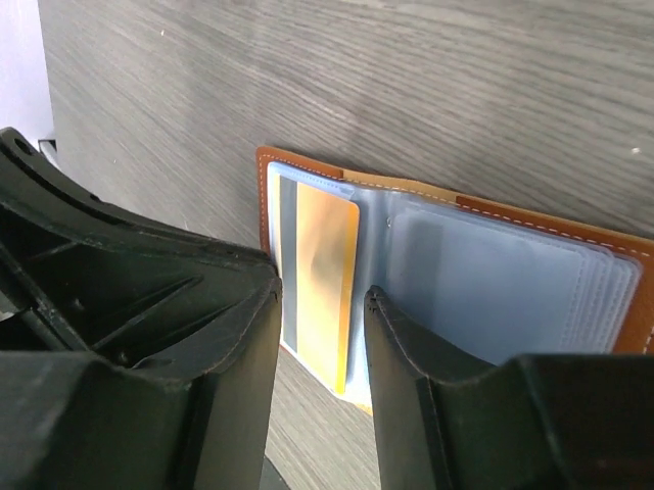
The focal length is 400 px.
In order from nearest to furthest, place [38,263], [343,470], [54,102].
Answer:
[38,263] → [343,470] → [54,102]

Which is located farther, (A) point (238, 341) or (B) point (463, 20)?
(B) point (463, 20)

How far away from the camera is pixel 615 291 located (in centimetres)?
9.6

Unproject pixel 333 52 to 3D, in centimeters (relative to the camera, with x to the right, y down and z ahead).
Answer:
(0.2, -7.0, 14.5)

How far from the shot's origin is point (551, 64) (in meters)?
0.097

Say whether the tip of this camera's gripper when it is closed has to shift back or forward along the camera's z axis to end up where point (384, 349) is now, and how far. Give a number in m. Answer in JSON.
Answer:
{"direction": "back", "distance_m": 0.054}

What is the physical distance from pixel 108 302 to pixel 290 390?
10.8 cm

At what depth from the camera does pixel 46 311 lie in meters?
0.135

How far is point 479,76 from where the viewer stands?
0.110 m

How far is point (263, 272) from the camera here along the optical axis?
185 mm

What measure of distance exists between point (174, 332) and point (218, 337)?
9.5 cm

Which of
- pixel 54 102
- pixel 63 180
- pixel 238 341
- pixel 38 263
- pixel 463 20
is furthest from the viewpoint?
pixel 54 102

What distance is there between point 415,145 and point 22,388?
11.9 cm

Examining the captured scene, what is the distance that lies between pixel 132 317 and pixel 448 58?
0.147 m

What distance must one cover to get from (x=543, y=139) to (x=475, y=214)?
0.028 metres

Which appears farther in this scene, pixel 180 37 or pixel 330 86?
pixel 180 37

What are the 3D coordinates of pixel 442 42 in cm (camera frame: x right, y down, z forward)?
(3.3, -5.9, 11.5)

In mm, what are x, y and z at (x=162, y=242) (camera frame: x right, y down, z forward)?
(-66, -1, 160)

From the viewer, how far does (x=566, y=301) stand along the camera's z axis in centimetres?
10.5

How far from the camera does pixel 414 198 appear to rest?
133 millimetres

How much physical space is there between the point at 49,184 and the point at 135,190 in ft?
0.588

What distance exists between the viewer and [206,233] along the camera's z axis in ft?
0.811

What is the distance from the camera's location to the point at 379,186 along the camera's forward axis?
0.143 m

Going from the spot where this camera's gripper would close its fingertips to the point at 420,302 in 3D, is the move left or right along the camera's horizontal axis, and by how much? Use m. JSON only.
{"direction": "right", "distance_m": 0.035}

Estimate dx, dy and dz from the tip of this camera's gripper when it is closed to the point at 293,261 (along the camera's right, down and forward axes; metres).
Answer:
(-0.013, -0.010, 0.031)

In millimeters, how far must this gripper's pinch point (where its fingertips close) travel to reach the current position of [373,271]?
21

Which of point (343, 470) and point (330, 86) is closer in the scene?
point (330, 86)
